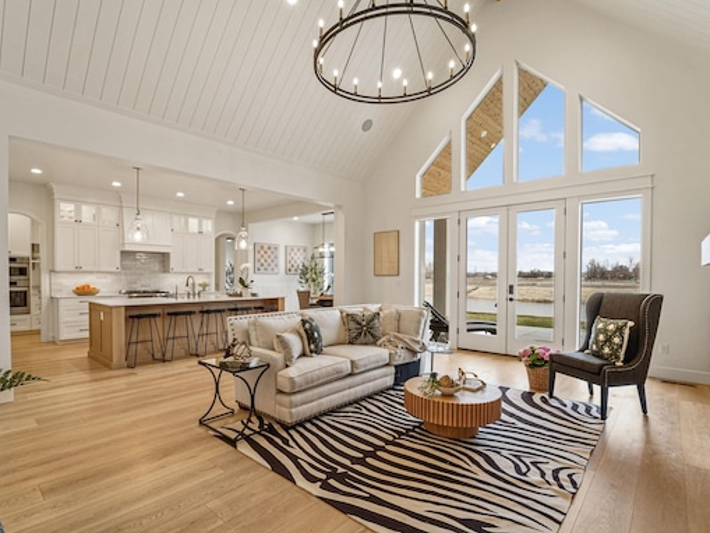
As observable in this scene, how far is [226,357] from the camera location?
329 cm

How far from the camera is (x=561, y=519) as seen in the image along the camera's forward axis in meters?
2.12

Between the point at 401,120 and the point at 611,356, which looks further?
the point at 401,120

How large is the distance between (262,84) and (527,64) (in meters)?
3.92

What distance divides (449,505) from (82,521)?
198cm

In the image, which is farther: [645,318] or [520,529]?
[645,318]

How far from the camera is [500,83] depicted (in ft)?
21.1

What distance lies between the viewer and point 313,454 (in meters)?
2.77

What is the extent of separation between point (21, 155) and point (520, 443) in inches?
290

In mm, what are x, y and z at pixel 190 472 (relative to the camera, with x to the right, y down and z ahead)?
(-1085, 1351, 2494)

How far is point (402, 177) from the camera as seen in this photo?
7489 millimetres

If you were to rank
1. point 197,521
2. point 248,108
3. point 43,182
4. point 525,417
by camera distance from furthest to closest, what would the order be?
point 43,182, point 248,108, point 525,417, point 197,521

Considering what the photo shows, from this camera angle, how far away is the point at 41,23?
11.7 feet

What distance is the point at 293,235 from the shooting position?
12.1 m

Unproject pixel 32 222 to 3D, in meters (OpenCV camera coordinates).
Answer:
(-6.97, -0.94, 8.19)

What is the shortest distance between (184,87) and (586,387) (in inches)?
230

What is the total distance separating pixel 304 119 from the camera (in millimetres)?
6076

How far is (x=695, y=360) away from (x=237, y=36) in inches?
259

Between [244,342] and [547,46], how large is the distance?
5868mm

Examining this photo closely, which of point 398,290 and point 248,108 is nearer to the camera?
point 248,108

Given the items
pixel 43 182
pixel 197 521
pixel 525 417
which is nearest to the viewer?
pixel 197 521

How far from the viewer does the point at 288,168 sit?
6620 millimetres

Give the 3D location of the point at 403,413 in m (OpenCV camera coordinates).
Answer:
(0.43, 1.34, 3.55)
